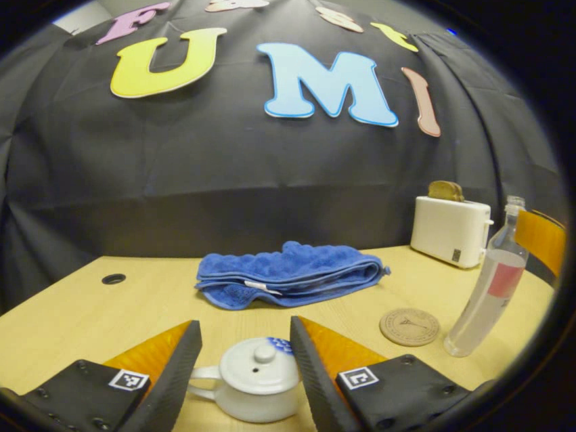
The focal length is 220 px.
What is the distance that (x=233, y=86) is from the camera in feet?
1.471

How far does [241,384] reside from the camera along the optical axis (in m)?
0.091

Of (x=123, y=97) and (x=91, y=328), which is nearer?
(x=91, y=328)

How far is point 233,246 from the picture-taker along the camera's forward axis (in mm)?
526

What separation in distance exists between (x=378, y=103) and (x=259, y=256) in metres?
0.562

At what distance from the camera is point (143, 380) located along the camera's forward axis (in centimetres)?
4.6

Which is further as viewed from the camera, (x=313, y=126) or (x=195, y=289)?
(x=313, y=126)

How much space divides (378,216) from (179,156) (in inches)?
21.03

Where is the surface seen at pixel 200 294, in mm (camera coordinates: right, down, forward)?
(-153, 161, 340)

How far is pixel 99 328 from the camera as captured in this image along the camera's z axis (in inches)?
6.98

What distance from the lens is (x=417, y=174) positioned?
0.543 meters

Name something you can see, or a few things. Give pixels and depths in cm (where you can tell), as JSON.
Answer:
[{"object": "white teapot", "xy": [249, 389], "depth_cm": 8.6}, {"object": "water bottle", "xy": [484, 288]}, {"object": "round brown coaster", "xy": [409, 326], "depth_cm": 22.7}, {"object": "folded blue towel", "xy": [288, 275], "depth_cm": 36.7}, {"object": "wooden table", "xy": [135, 312], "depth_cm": 24.7}]

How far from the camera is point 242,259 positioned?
416 mm

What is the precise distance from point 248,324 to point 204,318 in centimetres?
6.7

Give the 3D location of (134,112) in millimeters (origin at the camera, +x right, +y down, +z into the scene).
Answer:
(-365, -312, 386)

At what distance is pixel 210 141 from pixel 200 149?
3.4 cm

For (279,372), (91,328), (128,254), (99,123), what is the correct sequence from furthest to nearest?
(128,254) → (99,123) → (91,328) → (279,372)

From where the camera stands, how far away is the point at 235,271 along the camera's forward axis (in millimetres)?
339
